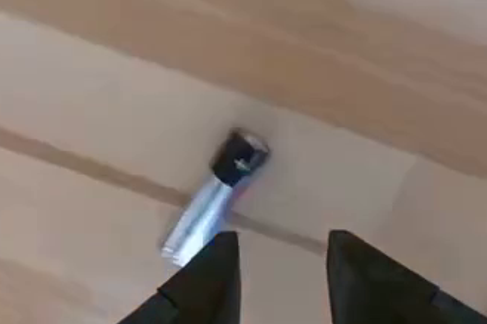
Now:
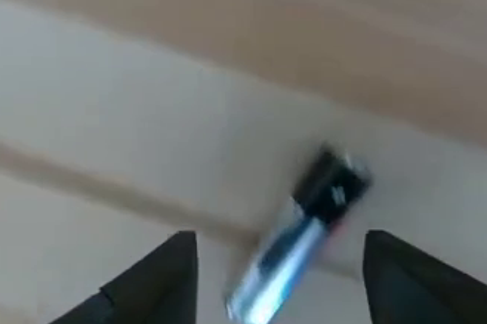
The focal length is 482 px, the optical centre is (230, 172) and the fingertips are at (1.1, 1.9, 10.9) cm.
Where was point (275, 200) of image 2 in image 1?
[200, 170]
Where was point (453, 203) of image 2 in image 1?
[332, 173]
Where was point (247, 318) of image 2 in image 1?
[178, 258]
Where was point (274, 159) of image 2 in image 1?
[198, 138]
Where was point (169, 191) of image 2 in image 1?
[123, 161]
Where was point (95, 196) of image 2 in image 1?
[71, 166]
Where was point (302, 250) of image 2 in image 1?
[217, 207]
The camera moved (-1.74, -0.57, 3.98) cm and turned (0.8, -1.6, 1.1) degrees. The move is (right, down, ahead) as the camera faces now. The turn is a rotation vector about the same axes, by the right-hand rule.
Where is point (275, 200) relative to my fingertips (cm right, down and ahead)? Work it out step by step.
In image 1: (200, 170)
Lens distortion: small
Corrected for the turn = (200, 170) rotated by (-0.8, 1.6, -1.1) degrees = (214, 177)
Shift in x = 214 - 275 = -61 px
Pixels from centre = 214 - 230 = -16 px
Depth = (focal length * move right - pixels from centre * move ahead) / shift = (482 * (-1.74) - (-16) * 3.98) / (-61) = (-838.68 - (-63.68)) / (-61) = -775 / (-61) = 12.7 cm
Right of the camera = (x - centre x) * depth / focal length = (275 - 230) * 12.7 / 482 = 1.2 cm
Down from the camera = (y - centre y) * depth / focal length = (200 - 172) * 12.7 / 482 = 0.7 cm
Offset = (right, down, depth) - fingertips = (1.2, 0.7, 12.7) - (1.1, 1.9, 10.9) = (0.1, -1.2, 1.8) cm
Would the fingertips close on that exact spot? no
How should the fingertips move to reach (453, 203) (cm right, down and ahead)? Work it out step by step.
In image 1: (332, 173)
Lens distortion: small
Corrected for the turn = (332, 173) rotated by (-0.8, 1.6, -1.1) degrees = (346, 178)
Shift in x = 346 - 453 = -107 px
Pixels from centre = 346 - 230 = 116 px
Depth = (focal length * move right - pixels from centre * move ahead) / shift = (482 * (-1.74) - 116 * 3.98) / (-107) = (-838.68 - 461.68) / (-107) = -1300.36 / (-107) = 12.2 cm
Right of the camera = (x - centre x) * depth / focal length = (453 - 230) * 12.2 / 482 = 5.6 cm
Down from the camera = (y - centre y) * depth / focal length = (203 - 172) * 12.2 / 482 = 0.8 cm
Offset = (right, down, depth) - fingertips = (5.6, 0.8, 12.2) - (1.1, 1.9, 10.9) = (4.5, -1.1, 1.3) cm
Would the fingertips close on that exact spot? maybe
